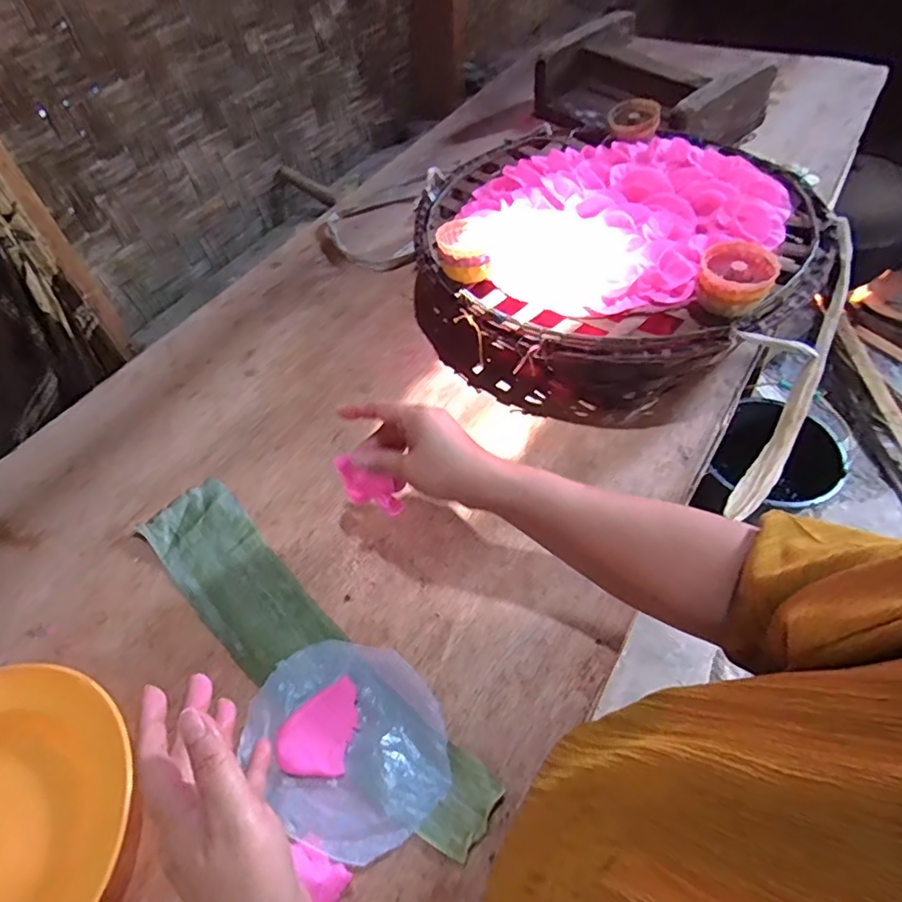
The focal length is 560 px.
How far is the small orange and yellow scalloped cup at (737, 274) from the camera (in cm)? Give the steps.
Opposite edges: (696, 276), (779, 275)
Physical size ≈ 7.4 cm
Apparent size = sqrt((779 - 696)^2 + (276 - 275)^2) = 83 px
Depth = focal length * physical size / apparent size = 560 * 7.4 / 83 = 49.9 cm
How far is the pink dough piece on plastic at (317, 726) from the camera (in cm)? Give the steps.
Opposite edges: (341, 676), (341, 776)
Physical size ≈ 7.3 cm
Apparent size = 776 - 676 = 100 px
Depth = focal length * physical size / apparent size = 560 * 7.3 / 100 = 40.9 cm
